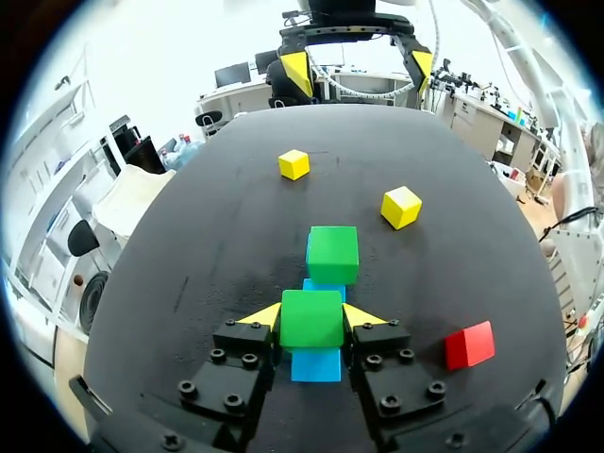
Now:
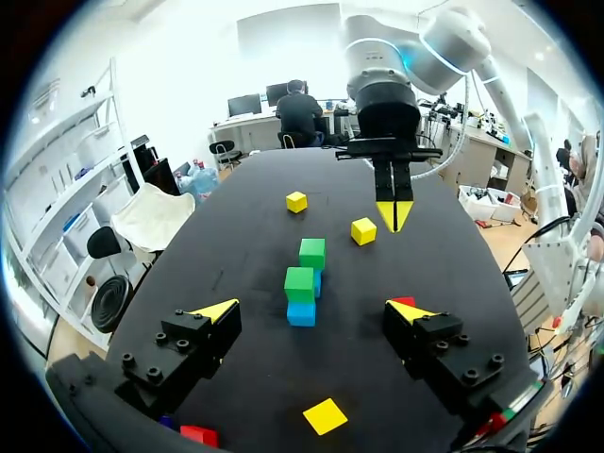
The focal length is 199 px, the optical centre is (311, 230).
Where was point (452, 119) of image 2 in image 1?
[457, 88]
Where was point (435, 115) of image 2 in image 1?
[438, 83]
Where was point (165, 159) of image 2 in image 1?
[148, 138]
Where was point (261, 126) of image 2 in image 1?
[251, 95]
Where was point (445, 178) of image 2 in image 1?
hidden
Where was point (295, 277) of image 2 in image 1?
[309, 312]
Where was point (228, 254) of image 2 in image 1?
[198, 247]
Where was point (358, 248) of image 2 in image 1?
[393, 233]
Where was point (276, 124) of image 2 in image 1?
[266, 91]
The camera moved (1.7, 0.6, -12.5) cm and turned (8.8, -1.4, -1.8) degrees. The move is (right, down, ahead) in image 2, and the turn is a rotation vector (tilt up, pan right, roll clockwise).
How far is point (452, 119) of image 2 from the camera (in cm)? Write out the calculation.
Same point in image 1: (457, 88)
Lens distortion: too large to triangulate
Depth ≈ 146.1 cm
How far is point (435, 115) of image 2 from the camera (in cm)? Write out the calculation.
Same point in image 1: (438, 83)
Lens distortion: too large to triangulate
Depth ≈ 170.7 cm
